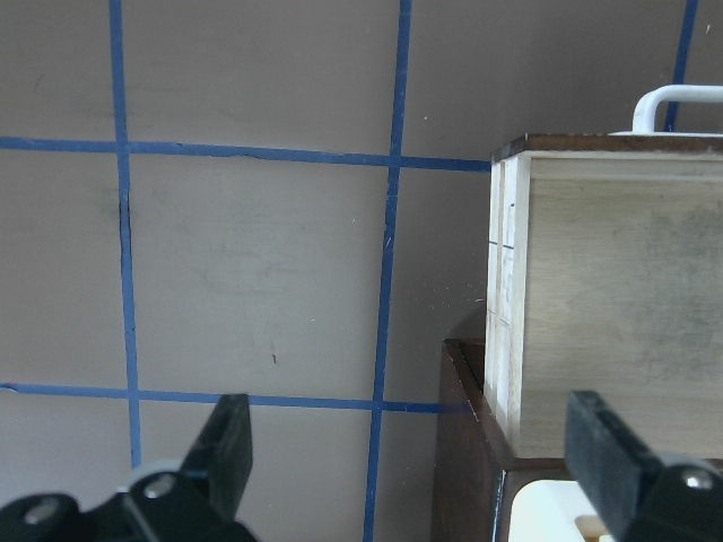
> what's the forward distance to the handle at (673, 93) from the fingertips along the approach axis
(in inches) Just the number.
7.7
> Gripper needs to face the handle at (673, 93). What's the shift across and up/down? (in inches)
6.7 to the right / 4.4 up
